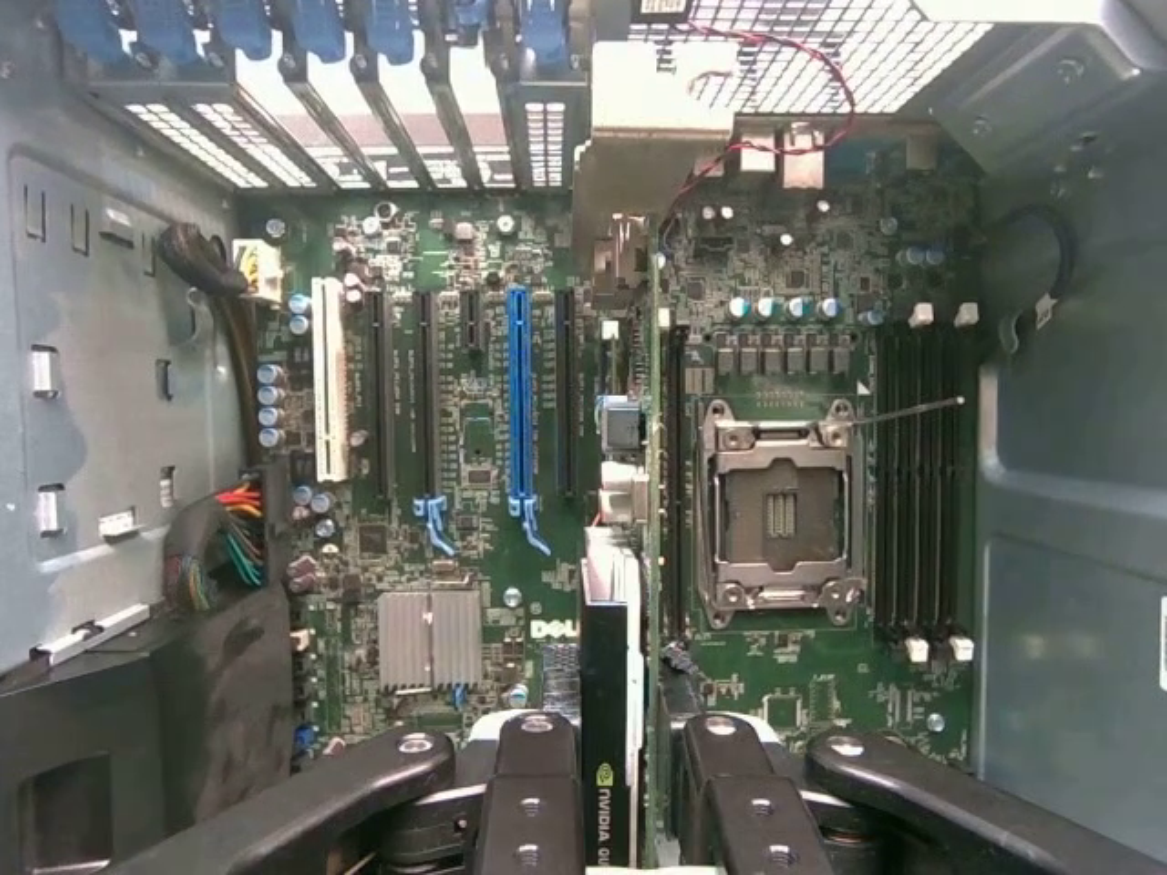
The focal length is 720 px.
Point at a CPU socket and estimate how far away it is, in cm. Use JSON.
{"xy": [775, 502], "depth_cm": 32.2}
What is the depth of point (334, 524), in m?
0.317
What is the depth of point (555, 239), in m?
0.316
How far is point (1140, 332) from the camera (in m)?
0.235
